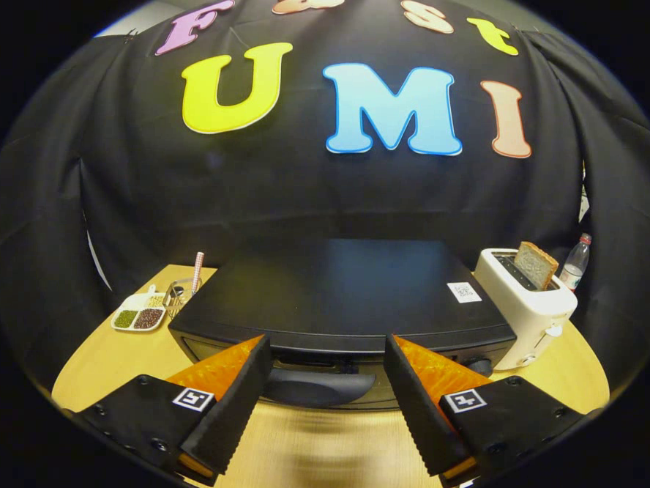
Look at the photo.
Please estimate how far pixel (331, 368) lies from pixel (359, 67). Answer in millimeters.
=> roughly 648 millimeters
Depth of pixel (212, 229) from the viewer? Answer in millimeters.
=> roughly 584 millimeters
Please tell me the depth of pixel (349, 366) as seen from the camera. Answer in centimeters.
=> roughly 16.0 centimeters
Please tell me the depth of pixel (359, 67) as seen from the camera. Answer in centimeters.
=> roughly 40.2 centimeters
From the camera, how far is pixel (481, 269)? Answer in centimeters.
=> roughly 34.9 centimeters
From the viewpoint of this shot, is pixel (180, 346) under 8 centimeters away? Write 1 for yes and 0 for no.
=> 0
